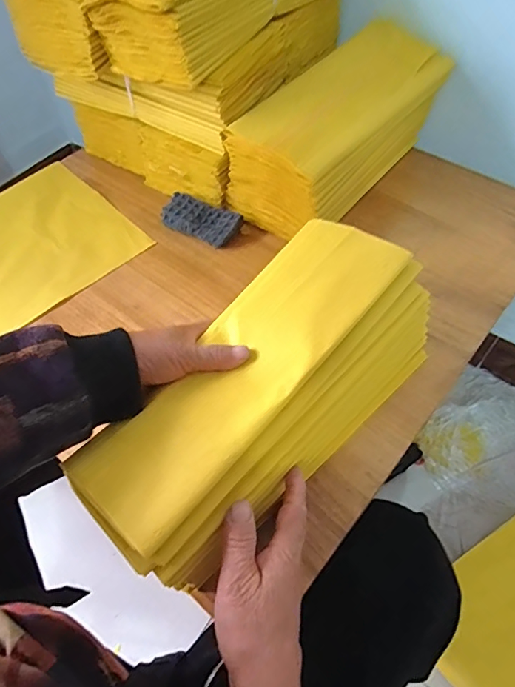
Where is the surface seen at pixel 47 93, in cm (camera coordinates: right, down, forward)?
(-55.9, -66.5, 121.1)

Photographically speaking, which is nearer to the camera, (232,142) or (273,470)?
(273,470)

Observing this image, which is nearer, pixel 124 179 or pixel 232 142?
pixel 232 142

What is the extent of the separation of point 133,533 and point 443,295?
428mm

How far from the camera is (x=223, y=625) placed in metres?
0.278

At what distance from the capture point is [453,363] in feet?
1.589

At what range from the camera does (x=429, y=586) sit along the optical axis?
398 mm

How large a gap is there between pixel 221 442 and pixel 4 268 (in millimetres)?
445

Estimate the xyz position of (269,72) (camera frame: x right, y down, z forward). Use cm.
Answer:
(1.5, -34.0, 57.1)

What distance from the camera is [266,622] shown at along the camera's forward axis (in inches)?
10.86

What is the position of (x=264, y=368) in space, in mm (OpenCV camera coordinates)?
(6, 20, 359)

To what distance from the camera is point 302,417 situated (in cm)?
35.0

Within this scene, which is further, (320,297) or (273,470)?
(320,297)

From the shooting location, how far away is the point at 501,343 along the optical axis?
924 millimetres

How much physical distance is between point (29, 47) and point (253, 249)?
39.0 cm

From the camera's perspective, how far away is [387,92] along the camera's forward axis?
0.554 metres

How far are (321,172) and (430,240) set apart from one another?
0.187 metres

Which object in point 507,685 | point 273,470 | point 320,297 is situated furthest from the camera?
point 507,685

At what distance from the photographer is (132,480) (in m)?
0.312

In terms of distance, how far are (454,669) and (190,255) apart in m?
0.694

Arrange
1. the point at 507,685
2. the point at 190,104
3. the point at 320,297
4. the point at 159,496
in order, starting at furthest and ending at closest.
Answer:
the point at 507,685, the point at 190,104, the point at 320,297, the point at 159,496

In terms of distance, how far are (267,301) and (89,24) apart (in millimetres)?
403

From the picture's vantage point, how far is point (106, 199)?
0.658 metres
